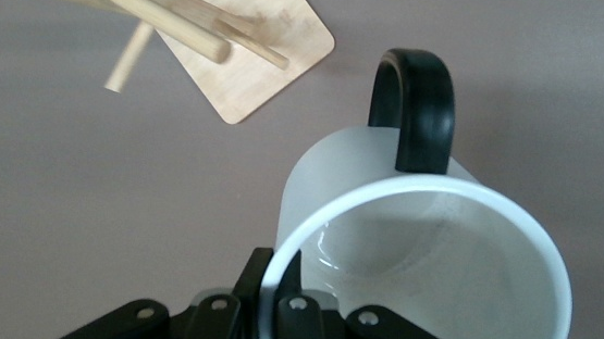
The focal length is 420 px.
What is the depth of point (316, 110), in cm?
49.4
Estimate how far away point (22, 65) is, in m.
0.531
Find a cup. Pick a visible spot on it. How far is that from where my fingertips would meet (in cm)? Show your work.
Where the fingertips would meet: pixel (273, 286), depth ≈ 16.4 cm
Cup: pixel (394, 228), depth ≈ 19.8 cm
Ahead = object depth − fingertip depth = 19.8 − 16.4 = 3.4 cm
Right of the fingertips ≈ 5.5 cm
Down from the fingertips ≈ -1.5 cm
Total distance = √(ahead² + right² + down²) = √(3.4² + 5.5² + (-1.5)²) = 6.6 cm
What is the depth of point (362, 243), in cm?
20.4
